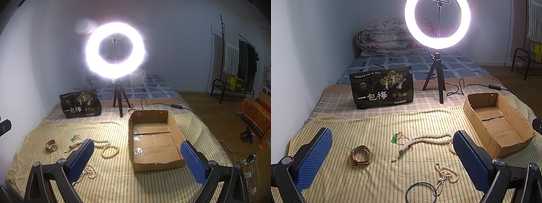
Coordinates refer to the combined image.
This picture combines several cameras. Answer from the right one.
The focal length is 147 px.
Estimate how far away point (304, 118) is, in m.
0.501
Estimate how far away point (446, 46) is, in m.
0.526
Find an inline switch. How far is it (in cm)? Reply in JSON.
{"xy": [494, 86], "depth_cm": 62.5}
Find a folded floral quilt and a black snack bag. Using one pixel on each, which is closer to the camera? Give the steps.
Folded floral quilt: pixel (383, 38), depth: about 124.1 cm
Black snack bag: pixel (382, 87), depth: about 55.7 cm
Compare the depths: 55.7 < 124.1
Closer: black snack bag
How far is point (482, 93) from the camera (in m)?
0.484
